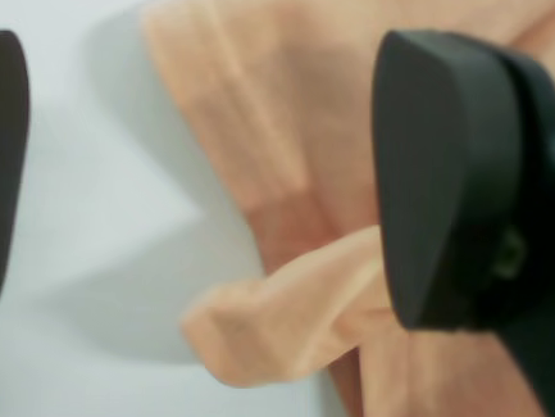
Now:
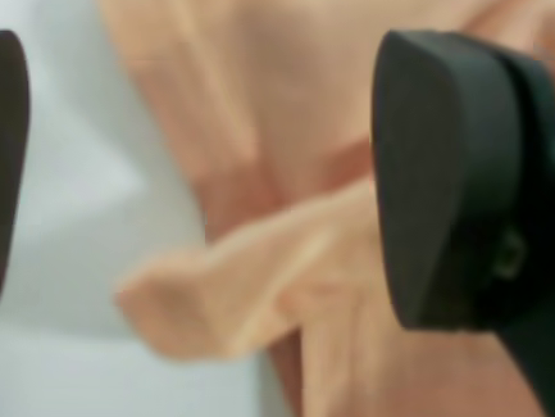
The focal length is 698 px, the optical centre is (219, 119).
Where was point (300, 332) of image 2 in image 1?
[358, 353]
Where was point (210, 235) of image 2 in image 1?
[267, 264]
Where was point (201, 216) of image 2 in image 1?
[256, 244]
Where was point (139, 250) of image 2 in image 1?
[196, 277]
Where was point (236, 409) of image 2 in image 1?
out of view
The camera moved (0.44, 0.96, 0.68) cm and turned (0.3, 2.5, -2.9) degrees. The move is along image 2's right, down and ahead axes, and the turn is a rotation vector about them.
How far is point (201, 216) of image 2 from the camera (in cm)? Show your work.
Same point in image 1: (256, 244)
Lens distortion: small
Without the rotation = (256, 244) rotated by (-0.3, -2.5, 2.9) degrees = (219, 249)
Parallax in y = 249 - 216 = 33 px
Pixels from centre = 249 - 119 = 130 px
Depth = (focal length * move down - pixels from centre * move ahead) / parallax = (698 * 0.96 - 130 * 0.68) / 33 = (670.08 - 88.4) / 33 = 581.68 / 33 = 17.6 cm
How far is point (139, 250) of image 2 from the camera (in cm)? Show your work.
Same point in image 1: (196, 277)
Lens distortion: small
Without the rotation = (196, 277) rotated by (-0.3, -2.5, 2.9) degrees = (157, 279)
Parallax in y = 279 - 250 = 29 px
Pixels from centre = 279 - 119 = 160 px
Depth = (focal length * move down - pixels from centre * move ahead) / parallax = (698 * 0.96 - 160 * 0.68) / 29 = (670.08 - 108.8) / 29 = 561.28 / 29 = 19.4 cm
